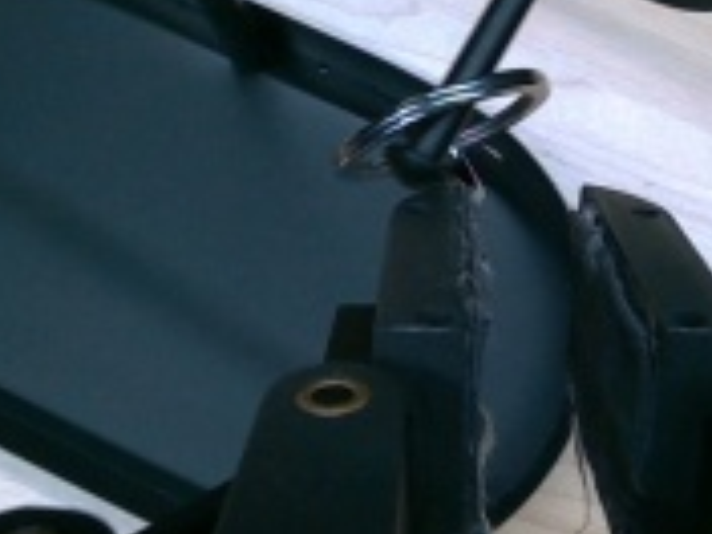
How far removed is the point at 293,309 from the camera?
29.6 centimetres

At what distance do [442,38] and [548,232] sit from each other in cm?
8.1

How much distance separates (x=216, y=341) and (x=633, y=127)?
160mm

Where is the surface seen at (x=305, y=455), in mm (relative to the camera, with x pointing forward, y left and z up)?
(67, 4, -14)

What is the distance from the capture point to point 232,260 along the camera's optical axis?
300mm

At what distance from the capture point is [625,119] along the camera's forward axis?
29.8 cm

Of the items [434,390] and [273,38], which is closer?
[434,390]

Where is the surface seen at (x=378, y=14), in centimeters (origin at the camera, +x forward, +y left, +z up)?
(31.4, -0.9, 9.1)

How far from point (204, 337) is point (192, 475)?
4.4cm

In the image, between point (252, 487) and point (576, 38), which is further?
point (576, 38)

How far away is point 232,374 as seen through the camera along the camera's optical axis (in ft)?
0.967

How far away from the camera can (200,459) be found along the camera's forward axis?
0.958 ft

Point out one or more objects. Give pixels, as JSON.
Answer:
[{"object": "metal key ring", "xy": [442, 119]}]

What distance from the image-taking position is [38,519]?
2.56 inches

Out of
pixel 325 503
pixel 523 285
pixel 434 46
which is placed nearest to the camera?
pixel 325 503

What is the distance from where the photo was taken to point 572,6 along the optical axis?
30.7cm

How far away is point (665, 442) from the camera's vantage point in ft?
0.249
